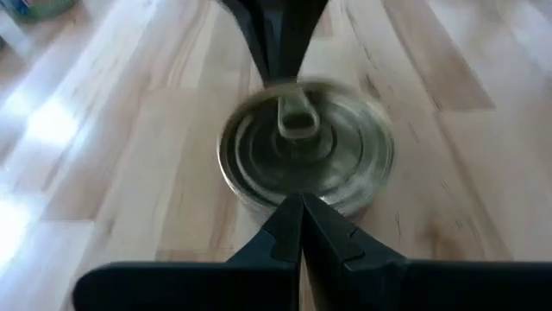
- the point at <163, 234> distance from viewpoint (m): 0.162
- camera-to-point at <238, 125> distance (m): 0.143
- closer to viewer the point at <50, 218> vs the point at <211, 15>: point at <50, 218>
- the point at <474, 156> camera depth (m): 0.174
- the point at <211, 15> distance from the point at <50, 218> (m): 0.248
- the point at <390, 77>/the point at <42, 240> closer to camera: point at <42, 240>
